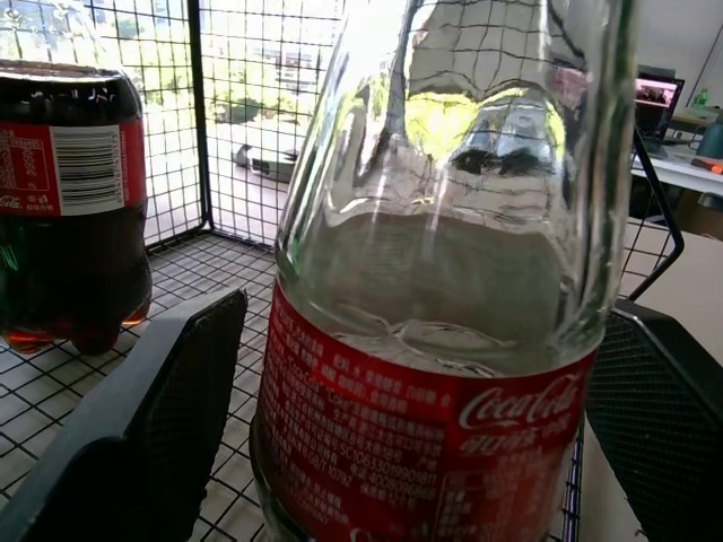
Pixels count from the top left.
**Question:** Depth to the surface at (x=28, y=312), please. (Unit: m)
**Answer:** 0.175 m

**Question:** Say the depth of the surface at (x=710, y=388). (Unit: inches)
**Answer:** 2.4 in

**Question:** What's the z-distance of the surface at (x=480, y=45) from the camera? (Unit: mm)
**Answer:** 65 mm

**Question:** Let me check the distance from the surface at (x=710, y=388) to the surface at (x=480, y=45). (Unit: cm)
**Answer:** 5.8 cm

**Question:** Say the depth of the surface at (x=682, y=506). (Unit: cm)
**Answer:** 6.1 cm

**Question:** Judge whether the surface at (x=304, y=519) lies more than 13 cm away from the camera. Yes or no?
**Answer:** no

